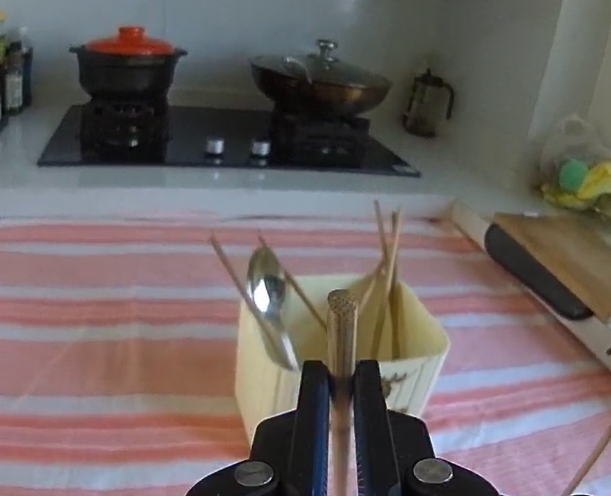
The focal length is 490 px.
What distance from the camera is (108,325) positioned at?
53.2cm

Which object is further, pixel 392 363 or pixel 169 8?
pixel 169 8

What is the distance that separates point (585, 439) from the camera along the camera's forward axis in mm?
473

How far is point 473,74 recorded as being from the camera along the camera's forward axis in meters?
1.21

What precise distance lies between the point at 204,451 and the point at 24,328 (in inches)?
10.30

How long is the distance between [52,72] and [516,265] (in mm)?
1165

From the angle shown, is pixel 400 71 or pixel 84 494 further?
pixel 400 71

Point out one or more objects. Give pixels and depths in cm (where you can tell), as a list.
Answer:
- wooden chopstick (340, 360)
- striped tablecloth (61, 360): 46.8 cm
- spoon (266, 292): 43.5 cm
- cream box (420, 360): 38.3 cm

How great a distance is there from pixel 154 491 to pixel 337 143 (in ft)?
2.77

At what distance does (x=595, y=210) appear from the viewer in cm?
98.2

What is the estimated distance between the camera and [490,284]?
761mm

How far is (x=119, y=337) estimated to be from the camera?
0.52 meters

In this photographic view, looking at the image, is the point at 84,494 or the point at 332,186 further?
the point at 332,186

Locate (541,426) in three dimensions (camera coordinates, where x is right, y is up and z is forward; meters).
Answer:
(0.265, -0.203, 0.488)

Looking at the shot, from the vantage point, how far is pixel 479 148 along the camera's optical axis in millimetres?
1192

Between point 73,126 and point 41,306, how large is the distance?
561 millimetres

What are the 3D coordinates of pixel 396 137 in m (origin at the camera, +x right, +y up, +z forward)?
(0.243, 0.297, 1.285)

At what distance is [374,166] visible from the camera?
1.02m
